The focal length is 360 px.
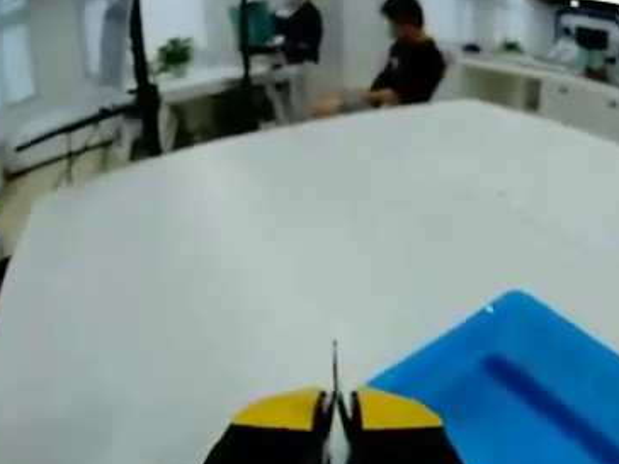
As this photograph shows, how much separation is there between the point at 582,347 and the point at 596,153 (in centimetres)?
63.8

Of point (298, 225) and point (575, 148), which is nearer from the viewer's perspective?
point (298, 225)

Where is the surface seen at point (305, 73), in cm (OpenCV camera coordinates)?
(-3.7, -99.2, 211.3)

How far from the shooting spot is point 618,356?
13.1cm

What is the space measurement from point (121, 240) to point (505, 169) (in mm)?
550

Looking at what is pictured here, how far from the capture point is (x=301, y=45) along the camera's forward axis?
2.073 m

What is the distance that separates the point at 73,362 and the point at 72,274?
0.136m

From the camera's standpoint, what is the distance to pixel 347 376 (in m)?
0.218

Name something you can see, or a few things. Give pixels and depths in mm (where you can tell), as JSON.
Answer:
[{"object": "container", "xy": [551, 425], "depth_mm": 154}, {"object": "tweezers", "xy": [334, 371]}]

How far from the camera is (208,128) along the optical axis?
2.401m

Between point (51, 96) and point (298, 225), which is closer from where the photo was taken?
point (298, 225)

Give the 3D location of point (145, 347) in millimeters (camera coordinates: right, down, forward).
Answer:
(-125, 88, 244)

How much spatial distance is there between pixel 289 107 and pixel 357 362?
213.0 centimetres

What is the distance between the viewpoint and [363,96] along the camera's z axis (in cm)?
193.1

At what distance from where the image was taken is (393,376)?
0.513ft

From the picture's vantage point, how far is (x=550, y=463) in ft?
0.444

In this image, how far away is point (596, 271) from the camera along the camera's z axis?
0.883ft

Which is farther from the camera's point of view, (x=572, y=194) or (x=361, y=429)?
(x=572, y=194)
